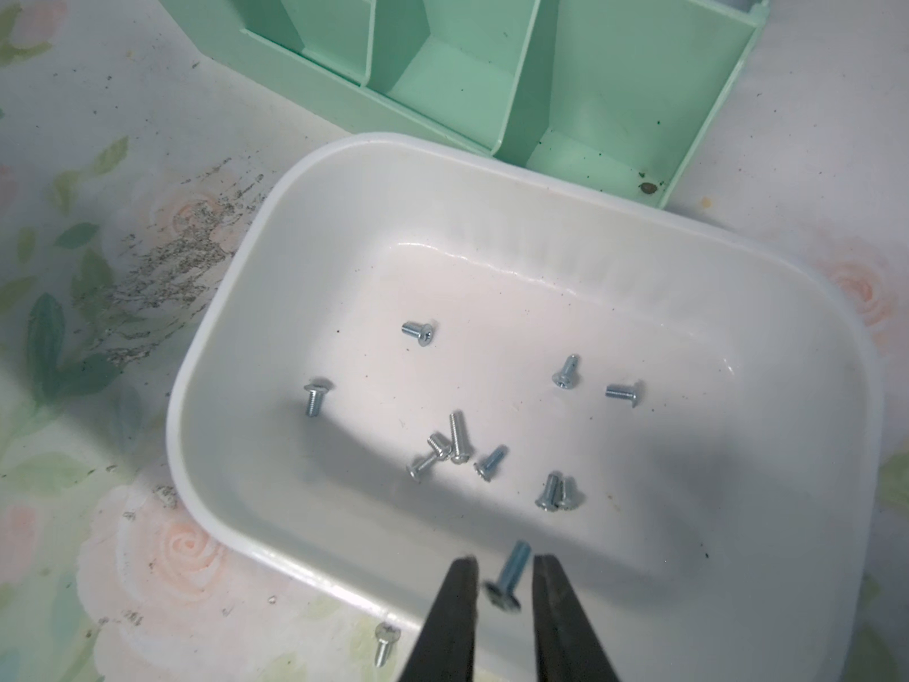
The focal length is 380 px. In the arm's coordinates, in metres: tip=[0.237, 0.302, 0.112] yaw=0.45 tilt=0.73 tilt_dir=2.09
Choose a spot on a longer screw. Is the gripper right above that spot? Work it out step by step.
Longer screw: pixel (415, 330)
Where the gripper would land: (506, 516)
Offset right in the image ≈ -0.050 m
Offset up in the image ≈ 0.089 m
Image right, in the arm's axes = (cos(yaw), sin(yaw)) = (cos(0.45), sin(0.45)) = (0.900, 0.435)
Image up, in the arm's axes = (-sin(yaw), cos(yaw)) = (-0.435, 0.900)
Move = offset right × image right + offset up × image up = -0.050 × (0.900, 0.435) + 0.089 × (-0.435, 0.900) = (-0.084, 0.058) m
Target = tip + move = (0.237, 0.302) + (-0.084, 0.058) = (0.153, 0.360) m
Distance to move = √((-0.084)² + 0.058²) = 0.102 m
Lined up (within 0.02 m)? 0.102 ≥ 0.02, so no
